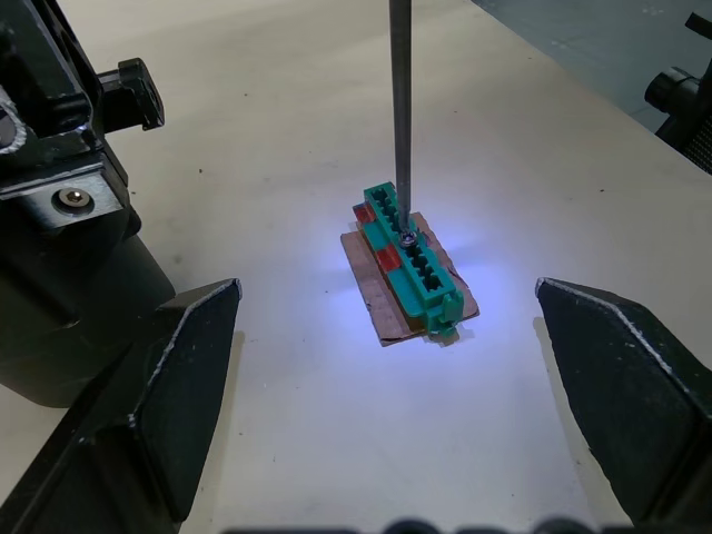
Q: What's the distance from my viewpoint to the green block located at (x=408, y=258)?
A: about 114 mm
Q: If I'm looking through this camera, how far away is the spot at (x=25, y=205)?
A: about 71 mm
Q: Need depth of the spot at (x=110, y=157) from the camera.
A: about 77 mm
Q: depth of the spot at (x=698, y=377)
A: about 62 mm
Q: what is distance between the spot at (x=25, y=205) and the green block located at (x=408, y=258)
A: about 81 mm
